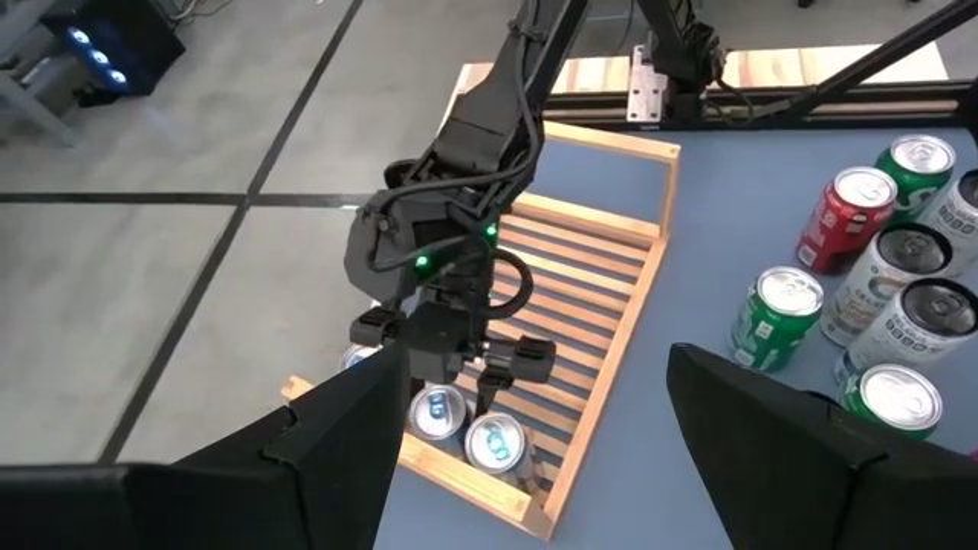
If the silver can at (925, 323) is the target, is a rightward correction in the camera view the wrong move?
a: no
b: yes
Answer: a
From the camera's view, is the claim 'the green can at (775, 321) is not right of the silver can at (925, 323)' mistaken?
a: no
b: yes
Answer: a
